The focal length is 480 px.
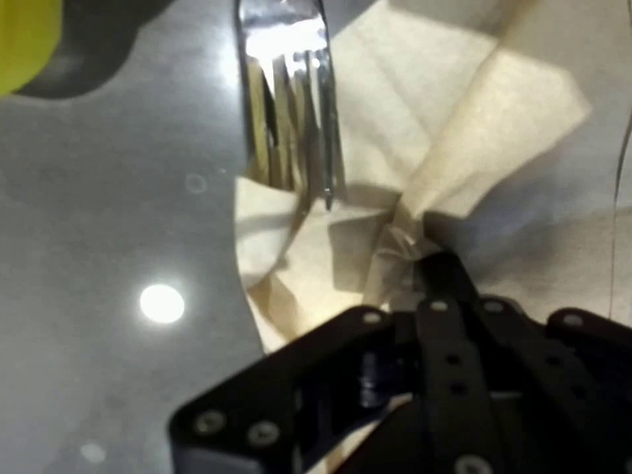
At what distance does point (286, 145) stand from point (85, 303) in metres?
0.104

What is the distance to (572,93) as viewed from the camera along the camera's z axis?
138mm

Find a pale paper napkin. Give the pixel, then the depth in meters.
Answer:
(511, 105), 0.141 meters

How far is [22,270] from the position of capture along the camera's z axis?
19.2cm

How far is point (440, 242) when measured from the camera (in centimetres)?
15.9

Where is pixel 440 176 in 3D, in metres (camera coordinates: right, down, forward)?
(0.039, -0.019, 0.150)

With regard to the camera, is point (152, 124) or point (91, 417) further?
point (91, 417)

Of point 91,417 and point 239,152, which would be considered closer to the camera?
point 239,152

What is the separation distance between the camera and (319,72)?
147mm

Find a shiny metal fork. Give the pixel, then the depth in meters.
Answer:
[287,45], 0.144 meters

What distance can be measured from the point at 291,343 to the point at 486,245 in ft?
0.274

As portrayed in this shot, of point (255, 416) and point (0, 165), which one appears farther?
point (0, 165)

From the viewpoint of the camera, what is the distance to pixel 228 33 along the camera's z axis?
0.471ft

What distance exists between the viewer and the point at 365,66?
0.145 m

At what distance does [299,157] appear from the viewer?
0.158 m

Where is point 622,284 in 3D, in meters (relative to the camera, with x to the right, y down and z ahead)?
(0.106, 0.017, 0.160)

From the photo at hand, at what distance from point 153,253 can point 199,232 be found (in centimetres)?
2.0

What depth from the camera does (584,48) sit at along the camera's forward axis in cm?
13.4

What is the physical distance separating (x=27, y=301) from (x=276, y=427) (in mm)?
153
